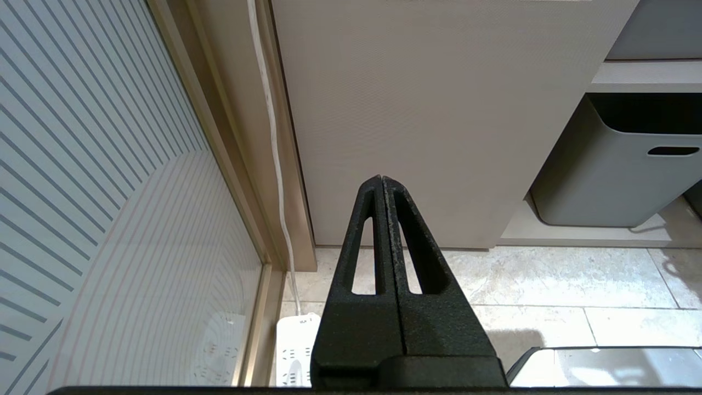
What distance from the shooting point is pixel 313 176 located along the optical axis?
2.096 ft

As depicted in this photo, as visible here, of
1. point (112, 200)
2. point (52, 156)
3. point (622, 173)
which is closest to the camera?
point (52, 156)

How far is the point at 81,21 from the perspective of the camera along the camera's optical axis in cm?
23.7

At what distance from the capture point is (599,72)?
48.7 cm

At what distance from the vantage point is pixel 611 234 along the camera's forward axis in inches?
31.71

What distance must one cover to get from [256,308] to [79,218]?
43.7 centimetres

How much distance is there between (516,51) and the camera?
42.9 centimetres

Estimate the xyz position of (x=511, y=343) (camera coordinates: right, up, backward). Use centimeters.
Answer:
(32.7, -27.8, -70.0)

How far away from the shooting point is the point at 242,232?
56.9 centimetres

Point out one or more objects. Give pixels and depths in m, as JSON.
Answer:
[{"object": "power strip", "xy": [296, 351], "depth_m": 0.674}]

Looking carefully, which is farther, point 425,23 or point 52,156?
point 425,23

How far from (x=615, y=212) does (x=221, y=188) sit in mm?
794

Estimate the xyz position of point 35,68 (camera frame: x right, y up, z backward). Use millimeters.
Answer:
(-183, 79, -209)

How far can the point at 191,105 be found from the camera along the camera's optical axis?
0.387 meters

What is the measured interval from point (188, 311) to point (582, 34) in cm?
55.6

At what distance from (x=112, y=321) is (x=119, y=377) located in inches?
2.08

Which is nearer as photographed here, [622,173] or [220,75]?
[220,75]

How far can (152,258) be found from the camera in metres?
0.332
